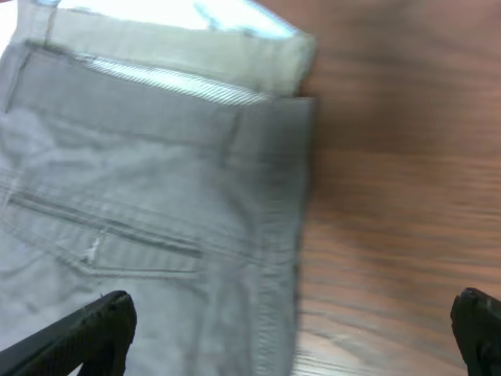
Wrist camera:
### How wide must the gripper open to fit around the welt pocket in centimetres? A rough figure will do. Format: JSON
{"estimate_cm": 4}

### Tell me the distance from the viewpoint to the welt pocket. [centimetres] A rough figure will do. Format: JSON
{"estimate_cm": 21}

